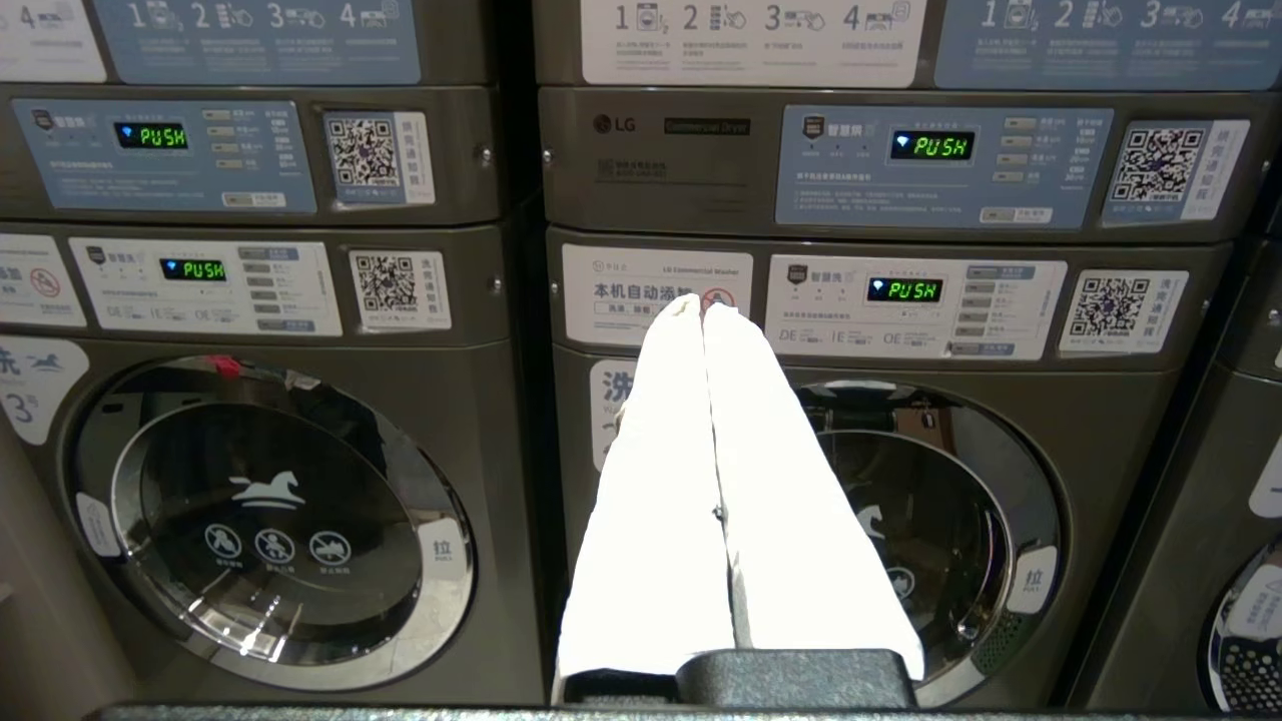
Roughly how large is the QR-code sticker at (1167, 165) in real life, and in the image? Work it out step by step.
Actual size ≈ 6.8 cm
Edge pixels: (1119, 165), (1195, 165)
Size in pixels = 1195 − 1119 = 76 px
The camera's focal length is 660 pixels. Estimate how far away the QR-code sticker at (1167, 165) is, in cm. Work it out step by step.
Distance from the camera = focal length × actual size / size in pixels = 660 × 6.8 / 76 = 59.1 cm
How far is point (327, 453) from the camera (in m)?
0.801
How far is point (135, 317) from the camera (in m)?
0.719
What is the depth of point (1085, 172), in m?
0.581
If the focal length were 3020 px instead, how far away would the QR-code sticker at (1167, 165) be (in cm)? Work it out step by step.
Distance from the camera = focal length × actual size / size in pixels = 3020 × 6.8 / 76 = 270.2 cm
